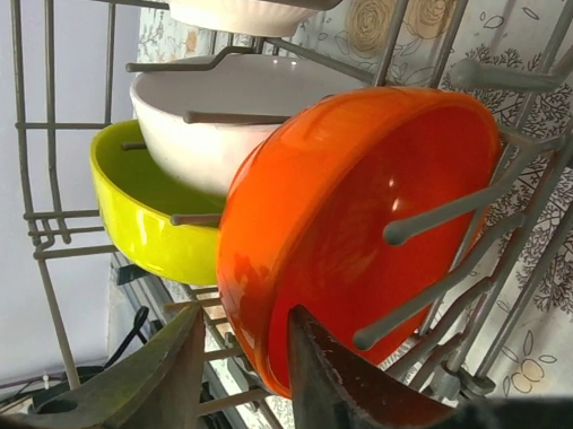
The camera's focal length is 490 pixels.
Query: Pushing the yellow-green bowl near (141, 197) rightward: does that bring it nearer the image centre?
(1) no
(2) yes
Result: (2)
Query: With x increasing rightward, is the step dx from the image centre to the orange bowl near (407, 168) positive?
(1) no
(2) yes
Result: (2)
